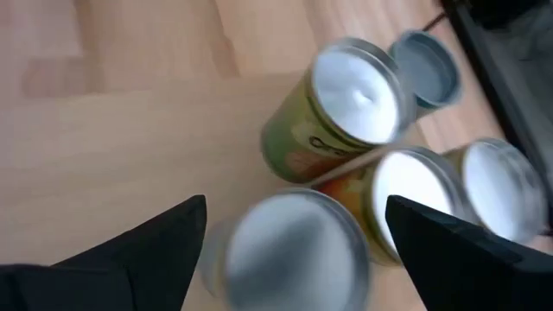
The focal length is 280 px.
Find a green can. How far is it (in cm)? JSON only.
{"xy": [346, 112], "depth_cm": 15.0}
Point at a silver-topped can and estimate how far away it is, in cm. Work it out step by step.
Location: (502, 181)
Opposite edges: (478, 140), (530, 239)
Size in pixels = √((530 - 478)² + (239 - 140)²) = 112 px
Real size ≈ 6.7 cm
Depth = focal length × real size / size in pixels = 280 × 6.7 / 112 = 16.8 cm
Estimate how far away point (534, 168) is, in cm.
40.7
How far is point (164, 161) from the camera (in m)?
0.20
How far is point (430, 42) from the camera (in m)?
0.22
